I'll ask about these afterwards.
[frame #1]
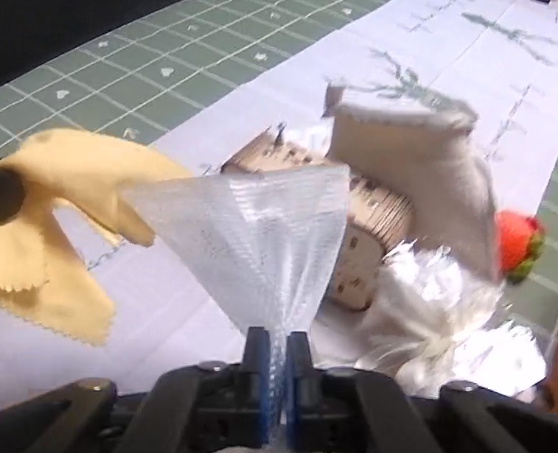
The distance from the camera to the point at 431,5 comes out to 742 millimeters.
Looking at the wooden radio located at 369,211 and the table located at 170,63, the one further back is the table.
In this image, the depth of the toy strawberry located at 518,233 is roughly 362 millimeters.
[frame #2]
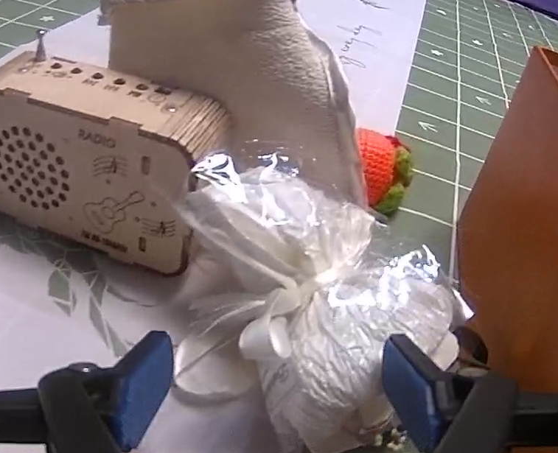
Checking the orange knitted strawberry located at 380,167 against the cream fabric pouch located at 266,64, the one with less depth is the cream fabric pouch.
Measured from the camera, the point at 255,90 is 216 millimeters away.
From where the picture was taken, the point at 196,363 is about 208 millimeters away.
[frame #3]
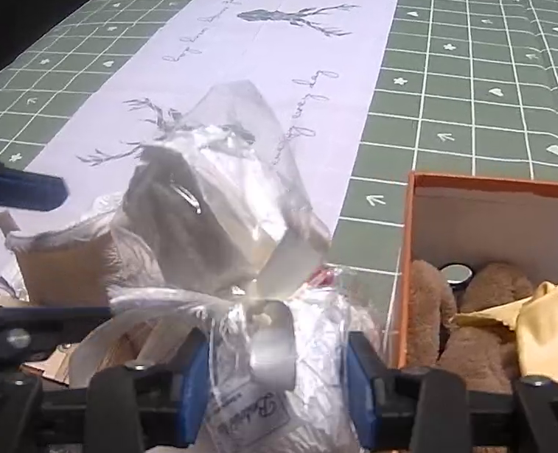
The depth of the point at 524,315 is 208 millimeters.
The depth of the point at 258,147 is 151 millimeters.
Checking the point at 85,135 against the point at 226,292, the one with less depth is the point at 226,292.
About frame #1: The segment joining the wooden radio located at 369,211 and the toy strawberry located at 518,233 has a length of 131 millimeters.
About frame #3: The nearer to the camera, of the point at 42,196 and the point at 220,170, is the point at 220,170.
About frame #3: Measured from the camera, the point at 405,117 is 493 millimeters away.
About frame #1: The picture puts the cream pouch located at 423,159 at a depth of 301 millimeters.
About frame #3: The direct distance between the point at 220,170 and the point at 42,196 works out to 114 millimeters.
